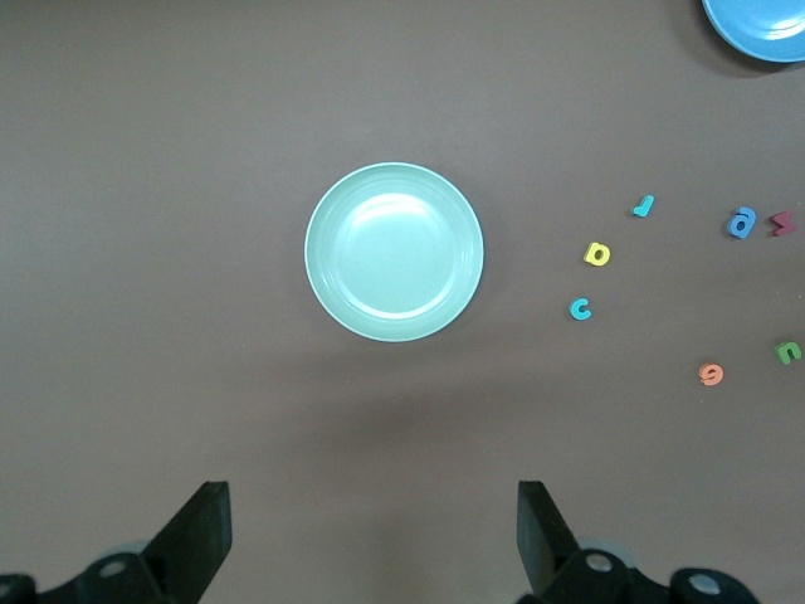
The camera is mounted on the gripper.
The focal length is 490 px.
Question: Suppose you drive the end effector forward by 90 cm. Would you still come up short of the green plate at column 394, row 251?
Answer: no

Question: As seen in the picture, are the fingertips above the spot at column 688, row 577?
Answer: yes

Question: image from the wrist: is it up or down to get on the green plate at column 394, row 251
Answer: up

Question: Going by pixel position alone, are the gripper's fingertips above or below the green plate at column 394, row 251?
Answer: below

